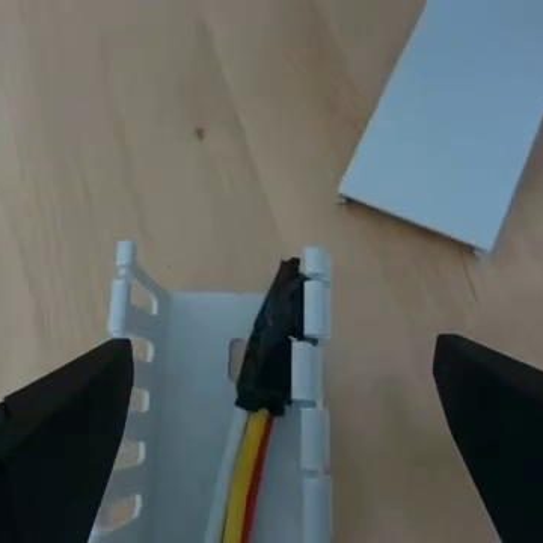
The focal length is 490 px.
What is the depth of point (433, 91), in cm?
16.8
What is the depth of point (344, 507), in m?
0.140
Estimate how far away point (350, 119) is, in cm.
17.5
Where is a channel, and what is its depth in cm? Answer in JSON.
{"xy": [202, 376], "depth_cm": 15.5}
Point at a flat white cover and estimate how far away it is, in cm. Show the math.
Position in the image: (460, 112)
Endpoints: (394, 71), (539, 128)
Size in the image = √((539 − 394)² + (128 − 71)²) = 156 px
Physical size ≈ 5.1 cm
Distance from the camera = focal length × physical size / size in the image = 490 × 5.1 / 156 = 16.0 cm
